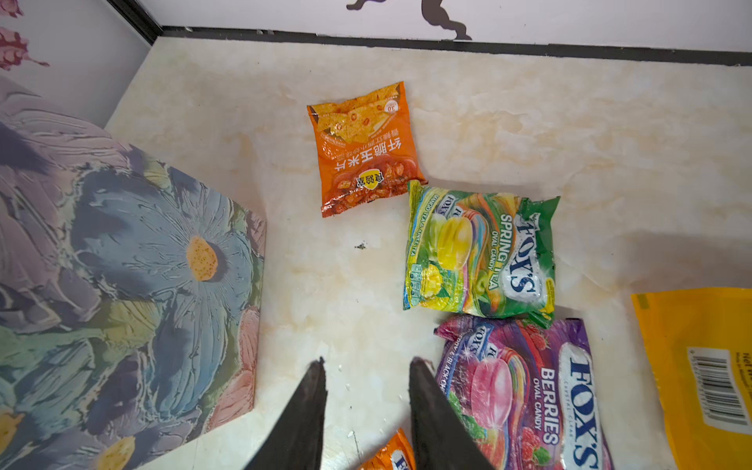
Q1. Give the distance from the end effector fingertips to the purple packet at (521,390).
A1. 19.8 cm, roughly.

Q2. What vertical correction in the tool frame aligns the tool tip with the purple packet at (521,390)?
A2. The gripper should go 12.8 cm down.

